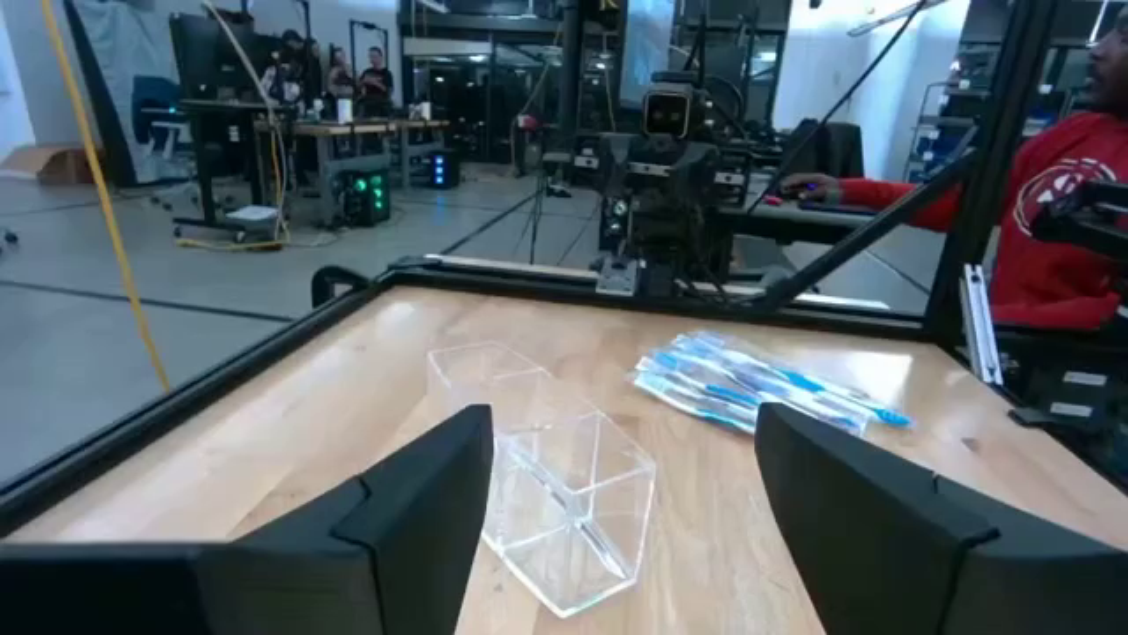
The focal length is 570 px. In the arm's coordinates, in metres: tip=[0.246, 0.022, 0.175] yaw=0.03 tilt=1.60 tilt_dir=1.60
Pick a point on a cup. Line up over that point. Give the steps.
Cup: at (564, 503)
Where the gripper would land: below the image
Offset right in the image ≈ -0.004 m
Offset up in the image ≈ 0.214 m
Image right, in the arm's axes = (cos(yaw), sin(yaw)) = (cos(0.03), sin(0.03)) = (1.000, 0.030)
Image up, in the arm's axes = (-sin(yaw), cos(yaw)) = (-0.030, 1.000)
Move = offset right × image right + offset up × image up = -0.004 × (1.000, 0.030) + 0.214 × (-0.030, 1.000) = (-0.010, 0.214) m
Target = tip + move = (0.246, 0.022) + (-0.010, 0.214) = (0.236, 0.236) m
Length of the move = √((-0.010)² + 0.214²) = 0.214 m
Lined up to begin with (within 0.02 m)? 0.214 ≥ 0.02, so no
